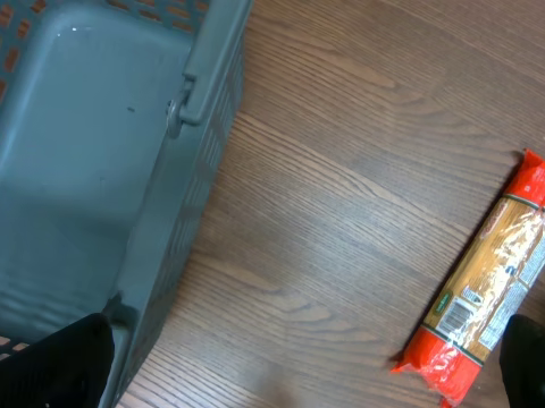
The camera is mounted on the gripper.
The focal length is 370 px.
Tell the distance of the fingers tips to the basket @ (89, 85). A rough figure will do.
0.43 meters
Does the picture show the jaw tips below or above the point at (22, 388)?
above
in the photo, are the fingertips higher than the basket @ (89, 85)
no
